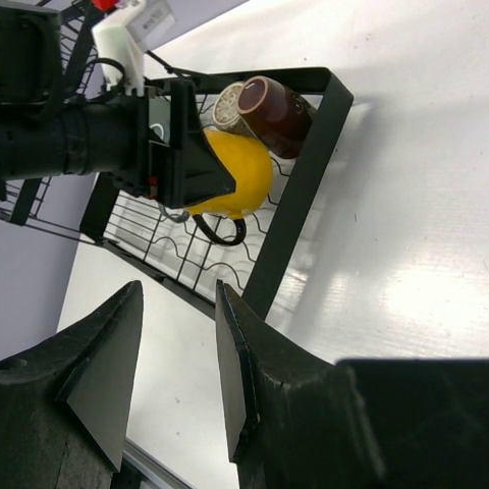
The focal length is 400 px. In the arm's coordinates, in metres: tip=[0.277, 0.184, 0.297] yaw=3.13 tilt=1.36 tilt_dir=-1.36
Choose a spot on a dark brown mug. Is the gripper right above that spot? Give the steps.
Dark brown mug: at (279, 116)
Where the gripper would land: (437, 356)
Gap right in the picture ≈ -0.071 m
Gap up in the picture ≈ 0.236 m
Picture right, in the arm's axes = (cos(yaw), sin(yaw)) = (cos(3.13), sin(3.13)) = (-1.000, 0.012)
Picture up, in the arm's axes = (-sin(yaw), cos(yaw)) = (-0.012, -1.000)
Move = gap right × picture right + gap up × picture up = -0.071 × (-1.000, 0.012) + 0.236 × (-0.012, -1.000) = (0.068, -0.237) m
Goal = tip + move = (0.277, 0.184) + (0.068, -0.237) = (0.345, -0.053) m
Length of the move = √(0.068² + (-0.237)²) = 0.247 m
Lined up (within 0.02 m)? 0.247 ≥ 0.02, so no
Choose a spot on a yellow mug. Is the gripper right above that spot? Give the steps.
Yellow mug: at (246, 157)
Where the gripper would land: (437, 356)
Gap right in the picture ≈ -0.103 m
Gap up in the picture ≈ 0.195 m
Picture right, in the arm's axes = (cos(yaw), sin(yaw)) = (cos(3.13), sin(3.13)) = (-1.000, 0.012)
Picture up, in the arm's axes = (-sin(yaw), cos(yaw)) = (-0.012, -1.000)
Move = gap right × picture right + gap up × picture up = -0.103 × (-1.000, 0.012) + 0.195 × (-0.012, -1.000) = (0.101, -0.196) m
Goal = tip + move = (0.277, 0.184) + (0.101, -0.196) = (0.378, -0.012) m
Length of the move = √(0.101² + (-0.196)²) = 0.220 m
Lined up (within 0.02 m)? 0.220 ≥ 0.02, so no
